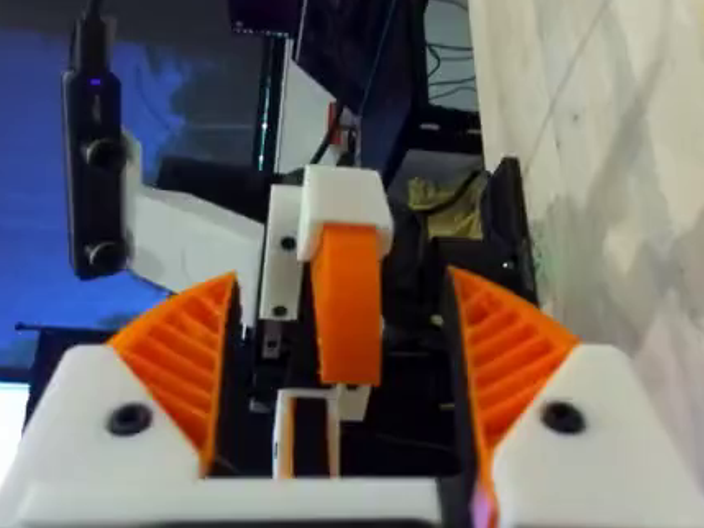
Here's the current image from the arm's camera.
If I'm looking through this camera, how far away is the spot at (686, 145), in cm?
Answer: 29.1 centimeters.
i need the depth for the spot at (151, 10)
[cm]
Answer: 240.4 centimeters.
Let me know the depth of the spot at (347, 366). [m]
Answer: 0.201 meters.
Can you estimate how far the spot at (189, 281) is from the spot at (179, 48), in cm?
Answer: 229.9 centimeters.
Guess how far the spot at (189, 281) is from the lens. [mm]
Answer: 337 millimeters.
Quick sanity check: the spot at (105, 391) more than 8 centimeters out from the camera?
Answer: Yes.
